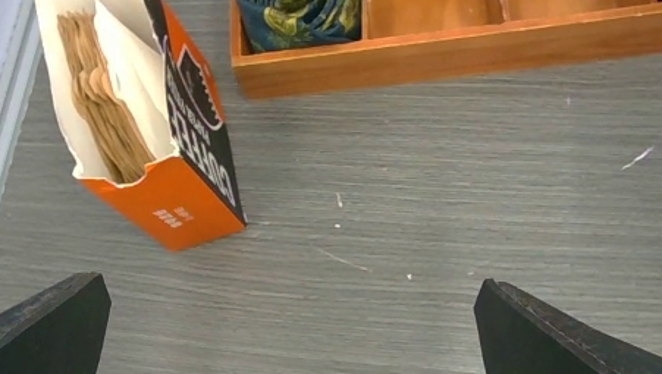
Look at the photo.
How far away does the spot at x=648, y=3 sit from the point where this was shot? Measure in inches. Number only.
15.3
Measure the straight-line distance from the spot at x=648, y=3 to the spot at x=47, y=90. Measure in inches. Number only.
16.3
From this vantage point, how far off is the spot at x=332, y=332? Measure in inches. Number only.
15.1
depth of the spot at x=583, y=55
Measure in inches. Number only.
16.5
